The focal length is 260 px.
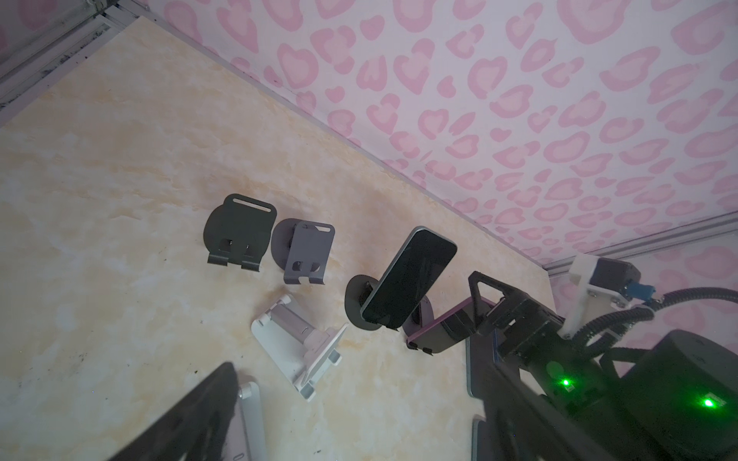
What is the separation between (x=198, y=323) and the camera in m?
0.297

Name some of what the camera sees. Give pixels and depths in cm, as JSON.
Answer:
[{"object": "purple-edged phone", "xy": [441, 333], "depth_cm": 40.2}]

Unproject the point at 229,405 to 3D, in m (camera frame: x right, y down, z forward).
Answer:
(-0.044, 0.056, 0.088)

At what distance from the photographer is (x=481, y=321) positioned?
29.6 cm

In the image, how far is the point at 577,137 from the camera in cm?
48.5

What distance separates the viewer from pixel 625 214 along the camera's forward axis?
61.6 cm

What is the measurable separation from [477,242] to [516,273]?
157 millimetres

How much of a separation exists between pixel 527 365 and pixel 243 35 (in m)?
0.602

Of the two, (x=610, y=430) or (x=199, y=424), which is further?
(x=610, y=430)

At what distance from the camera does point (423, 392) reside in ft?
1.378

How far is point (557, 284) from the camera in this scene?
2.683ft

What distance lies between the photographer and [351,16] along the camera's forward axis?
15.34 inches

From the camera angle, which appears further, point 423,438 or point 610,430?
point 423,438

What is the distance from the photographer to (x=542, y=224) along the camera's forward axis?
0.687 m

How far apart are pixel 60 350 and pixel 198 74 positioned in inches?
14.96

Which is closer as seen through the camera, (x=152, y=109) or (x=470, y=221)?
(x=152, y=109)

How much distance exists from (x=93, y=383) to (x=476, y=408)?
54.1 cm

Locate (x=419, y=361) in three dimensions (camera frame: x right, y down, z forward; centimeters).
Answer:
(10.4, 20.8, 43.9)
